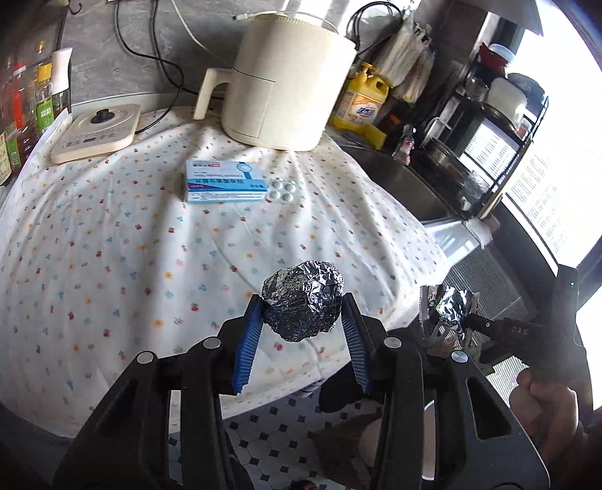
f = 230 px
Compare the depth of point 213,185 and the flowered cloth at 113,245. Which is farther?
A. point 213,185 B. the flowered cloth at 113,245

A

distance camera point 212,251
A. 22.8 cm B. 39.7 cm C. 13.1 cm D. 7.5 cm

A

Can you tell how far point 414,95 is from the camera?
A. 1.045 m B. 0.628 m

B

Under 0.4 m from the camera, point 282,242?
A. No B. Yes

B

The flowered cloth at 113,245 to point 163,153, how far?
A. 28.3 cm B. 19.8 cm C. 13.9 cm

B

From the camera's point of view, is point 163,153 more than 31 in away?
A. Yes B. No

B

